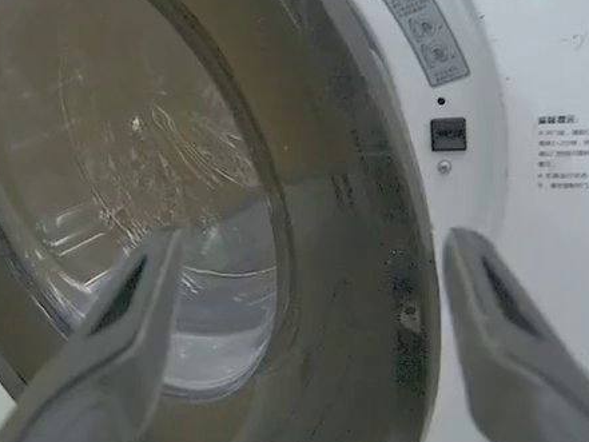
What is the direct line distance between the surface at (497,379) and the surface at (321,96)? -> 16.4 cm
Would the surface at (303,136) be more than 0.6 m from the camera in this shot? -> nope
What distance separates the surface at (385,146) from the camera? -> 23.1 cm
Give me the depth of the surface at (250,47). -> 24.8 cm
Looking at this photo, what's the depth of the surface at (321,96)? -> 23.5 cm
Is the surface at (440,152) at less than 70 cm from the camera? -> yep
